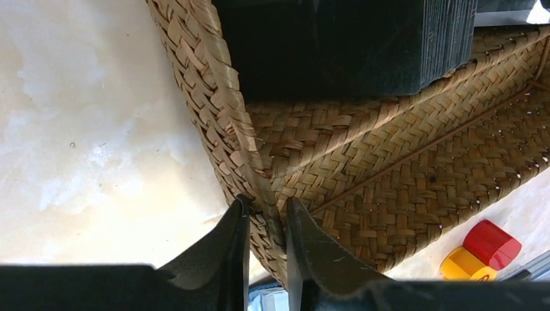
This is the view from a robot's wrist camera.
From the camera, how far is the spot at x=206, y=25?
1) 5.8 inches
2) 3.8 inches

2) 3.8 inches

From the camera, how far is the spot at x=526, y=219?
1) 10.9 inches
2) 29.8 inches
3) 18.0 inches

3) 18.0 inches

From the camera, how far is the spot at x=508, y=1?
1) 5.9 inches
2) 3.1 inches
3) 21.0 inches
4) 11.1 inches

1) 5.9 inches

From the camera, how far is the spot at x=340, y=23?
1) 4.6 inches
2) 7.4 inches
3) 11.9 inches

1) 4.6 inches

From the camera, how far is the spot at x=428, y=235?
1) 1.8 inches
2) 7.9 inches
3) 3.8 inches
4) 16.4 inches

2) 7.9 inches

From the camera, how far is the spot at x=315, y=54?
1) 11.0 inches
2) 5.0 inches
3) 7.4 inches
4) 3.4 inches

2) 5.0 inches

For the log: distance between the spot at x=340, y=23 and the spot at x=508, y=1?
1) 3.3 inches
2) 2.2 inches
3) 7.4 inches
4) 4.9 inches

1) 3.3 inches

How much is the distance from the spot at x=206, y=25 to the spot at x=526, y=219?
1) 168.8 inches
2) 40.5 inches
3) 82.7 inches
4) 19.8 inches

4) 19.8 inches

